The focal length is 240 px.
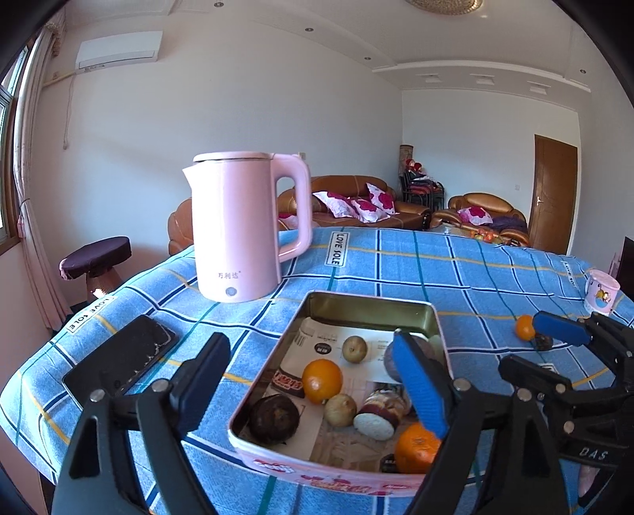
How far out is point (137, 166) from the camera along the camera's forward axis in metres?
1.515

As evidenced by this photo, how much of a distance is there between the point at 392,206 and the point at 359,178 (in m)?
0.588

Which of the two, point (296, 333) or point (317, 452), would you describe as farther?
point (296, 333)

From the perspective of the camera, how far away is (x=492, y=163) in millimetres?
2903

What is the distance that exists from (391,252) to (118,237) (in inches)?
75.09

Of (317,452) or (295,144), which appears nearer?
(317,452)

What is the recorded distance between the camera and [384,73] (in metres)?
2.952

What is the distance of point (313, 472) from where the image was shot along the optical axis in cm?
10.3

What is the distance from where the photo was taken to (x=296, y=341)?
10.03 inches

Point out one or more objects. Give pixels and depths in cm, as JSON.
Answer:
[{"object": "big orange", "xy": [416, 448], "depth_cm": 11.0}, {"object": "dark round fruit", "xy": [274, 419], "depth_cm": 14.4}]

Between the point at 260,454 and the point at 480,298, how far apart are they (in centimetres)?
39.0

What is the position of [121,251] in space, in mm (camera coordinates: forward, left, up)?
(1255, 1258, 128)

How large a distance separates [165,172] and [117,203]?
0.503 meters

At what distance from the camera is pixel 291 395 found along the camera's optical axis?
19.3cm

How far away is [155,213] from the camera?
1.764m

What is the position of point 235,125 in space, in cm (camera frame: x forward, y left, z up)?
(199.1, 73.1, 142.9)

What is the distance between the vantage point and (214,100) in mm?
1748
